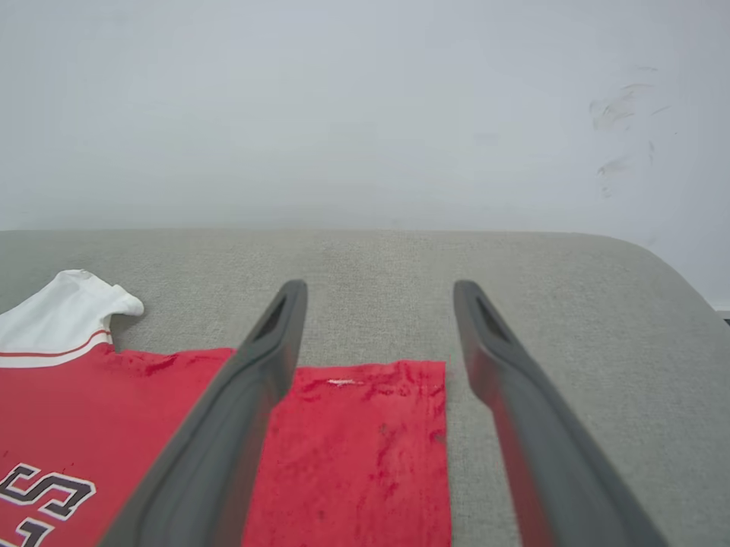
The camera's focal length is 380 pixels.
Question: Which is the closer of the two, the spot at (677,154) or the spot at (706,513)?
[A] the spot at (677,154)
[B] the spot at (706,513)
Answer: B

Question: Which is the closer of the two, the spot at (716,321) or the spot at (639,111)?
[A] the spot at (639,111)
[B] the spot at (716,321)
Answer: B

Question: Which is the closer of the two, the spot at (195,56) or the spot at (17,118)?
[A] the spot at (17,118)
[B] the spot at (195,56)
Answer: B

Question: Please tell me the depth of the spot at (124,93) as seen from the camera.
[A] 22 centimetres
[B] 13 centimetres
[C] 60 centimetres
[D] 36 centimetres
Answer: C

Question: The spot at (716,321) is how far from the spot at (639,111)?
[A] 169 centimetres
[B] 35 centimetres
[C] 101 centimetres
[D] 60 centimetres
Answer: B

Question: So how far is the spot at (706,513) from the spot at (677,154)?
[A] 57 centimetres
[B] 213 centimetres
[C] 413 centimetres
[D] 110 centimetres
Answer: A

